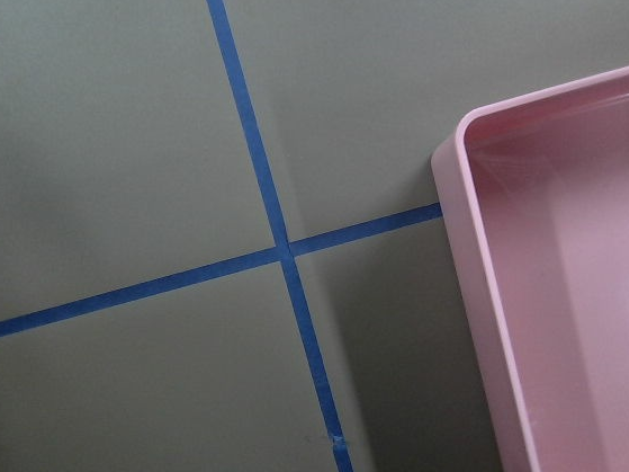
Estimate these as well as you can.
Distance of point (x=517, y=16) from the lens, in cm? ~33.5 centimetres
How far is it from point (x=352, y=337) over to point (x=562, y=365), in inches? ~5.6 inches
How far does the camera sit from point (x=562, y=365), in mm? ~348 millimetres
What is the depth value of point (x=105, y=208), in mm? ~348 millimetres
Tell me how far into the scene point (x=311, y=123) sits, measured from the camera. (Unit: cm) ~34.2 centimetres
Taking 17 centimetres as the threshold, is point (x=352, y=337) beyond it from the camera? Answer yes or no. yes
